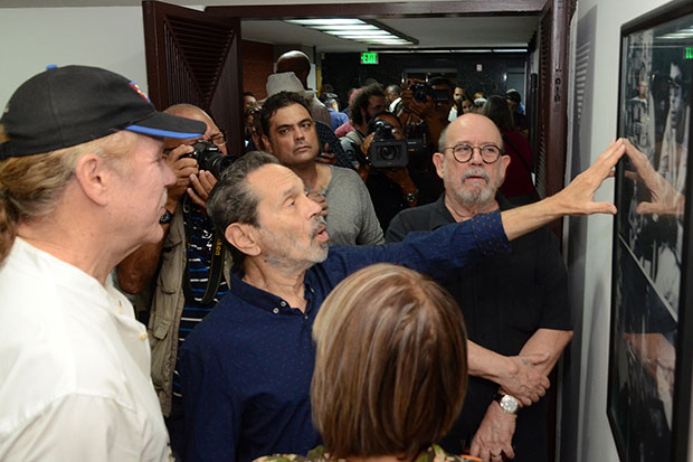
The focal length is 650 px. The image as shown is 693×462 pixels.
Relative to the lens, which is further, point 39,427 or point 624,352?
point 624,352

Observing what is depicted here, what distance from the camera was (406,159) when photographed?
3.07 m

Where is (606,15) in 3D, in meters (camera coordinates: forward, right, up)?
(1.75, 0.70, 0.58)

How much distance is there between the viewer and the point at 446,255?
67.4 inches

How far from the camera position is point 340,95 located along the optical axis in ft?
49.0

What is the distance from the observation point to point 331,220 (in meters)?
2.52

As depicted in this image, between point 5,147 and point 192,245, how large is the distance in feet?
3.28

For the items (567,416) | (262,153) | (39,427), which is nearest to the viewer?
(39,427)

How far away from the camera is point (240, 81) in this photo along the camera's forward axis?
12.5 ft

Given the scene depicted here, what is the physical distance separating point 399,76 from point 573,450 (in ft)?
44.3

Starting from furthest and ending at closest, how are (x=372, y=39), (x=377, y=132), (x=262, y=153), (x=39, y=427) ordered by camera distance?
(x=372, y=39), (x=377, y=132), (x=262, y=153), (x=39, y=427)

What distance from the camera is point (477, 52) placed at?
579 inches

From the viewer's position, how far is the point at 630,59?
3.97 feet

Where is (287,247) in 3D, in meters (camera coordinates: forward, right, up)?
(1.63, -0.15, -0.04)

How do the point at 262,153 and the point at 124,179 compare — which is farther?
the point at 262,153

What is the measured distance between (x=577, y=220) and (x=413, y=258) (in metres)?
0.98

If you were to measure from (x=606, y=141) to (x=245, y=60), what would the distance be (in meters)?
9.50

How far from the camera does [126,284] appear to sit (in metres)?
2.03

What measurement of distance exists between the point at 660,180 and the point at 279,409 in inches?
37.5

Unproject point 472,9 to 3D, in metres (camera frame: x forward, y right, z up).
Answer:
(3.18, 0.61, 1.08)

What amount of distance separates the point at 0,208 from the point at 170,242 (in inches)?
38.7

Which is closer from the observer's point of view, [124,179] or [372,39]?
[124,179]

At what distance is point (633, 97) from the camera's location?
1.19 meters
